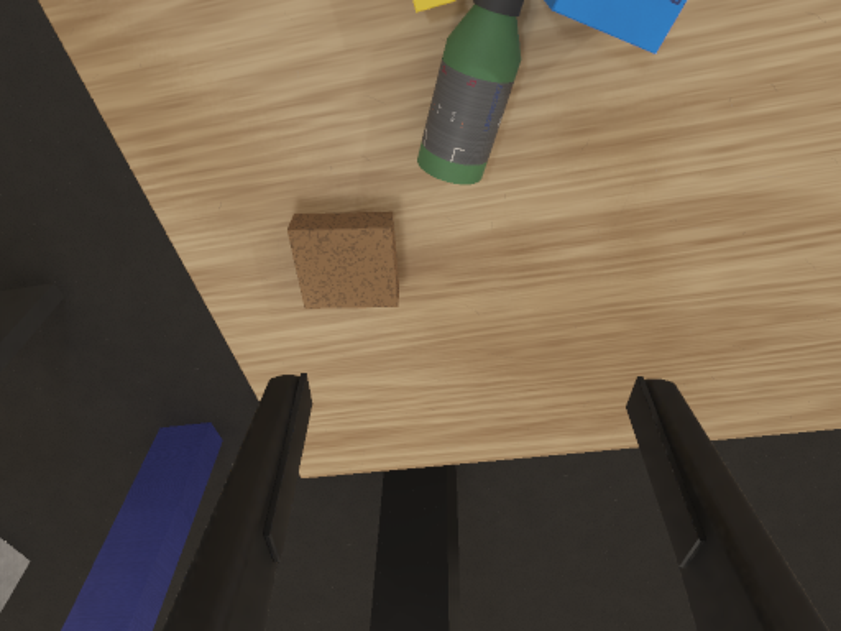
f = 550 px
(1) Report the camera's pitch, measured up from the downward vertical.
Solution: 40°.
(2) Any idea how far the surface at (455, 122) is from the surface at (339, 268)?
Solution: 0.162m.
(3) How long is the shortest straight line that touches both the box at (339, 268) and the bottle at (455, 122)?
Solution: 0.059m.
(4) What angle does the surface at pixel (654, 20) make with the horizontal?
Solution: 0°.
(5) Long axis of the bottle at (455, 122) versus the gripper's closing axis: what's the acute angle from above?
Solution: 77°.
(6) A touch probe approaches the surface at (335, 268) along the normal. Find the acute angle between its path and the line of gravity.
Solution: 0°.
